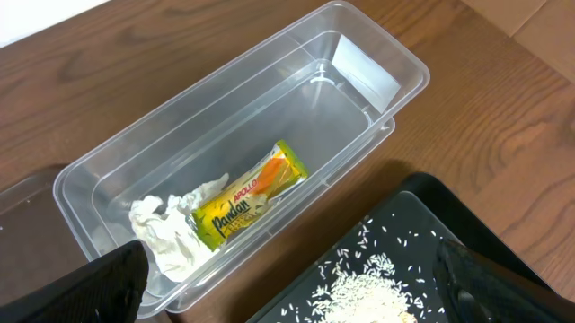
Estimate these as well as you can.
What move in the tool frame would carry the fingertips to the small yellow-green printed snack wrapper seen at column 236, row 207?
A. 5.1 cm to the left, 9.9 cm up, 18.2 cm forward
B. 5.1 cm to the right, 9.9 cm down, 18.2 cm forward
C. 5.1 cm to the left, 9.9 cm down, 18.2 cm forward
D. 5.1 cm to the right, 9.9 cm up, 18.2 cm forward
C. 5.1 cm to the left, 9.9 cm down, 18.2 cm forward

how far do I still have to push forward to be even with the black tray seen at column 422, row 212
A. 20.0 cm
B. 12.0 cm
A. 20.0 cm

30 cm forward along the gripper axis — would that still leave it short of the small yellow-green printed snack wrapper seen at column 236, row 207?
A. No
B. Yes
A. No

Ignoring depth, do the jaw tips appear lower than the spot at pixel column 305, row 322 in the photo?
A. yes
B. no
B. no

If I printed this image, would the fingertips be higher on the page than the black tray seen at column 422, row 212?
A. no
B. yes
A. no

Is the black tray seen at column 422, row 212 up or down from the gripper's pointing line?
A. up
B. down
B. down

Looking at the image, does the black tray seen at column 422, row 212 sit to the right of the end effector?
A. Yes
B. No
A. Yes

